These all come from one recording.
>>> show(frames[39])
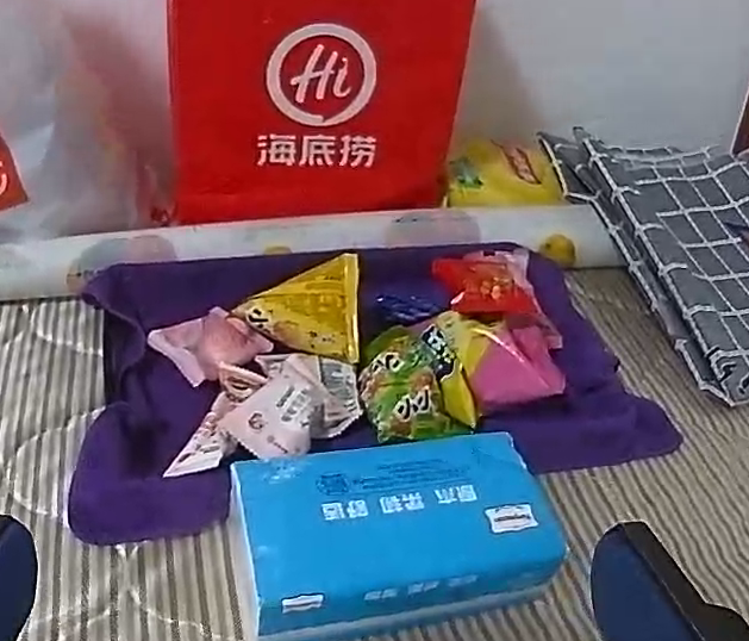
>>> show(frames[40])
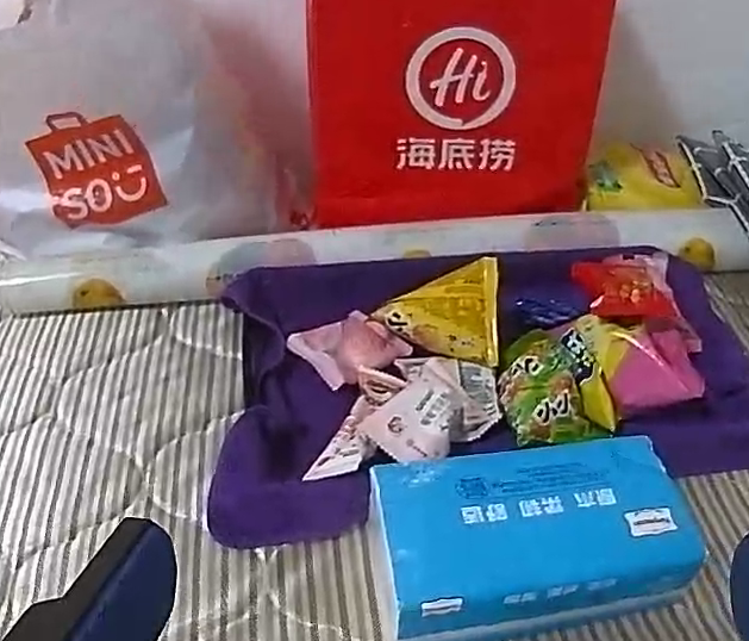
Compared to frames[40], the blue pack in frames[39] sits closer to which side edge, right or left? Left
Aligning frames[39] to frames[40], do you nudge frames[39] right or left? Right
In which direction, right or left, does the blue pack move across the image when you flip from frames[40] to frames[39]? Left
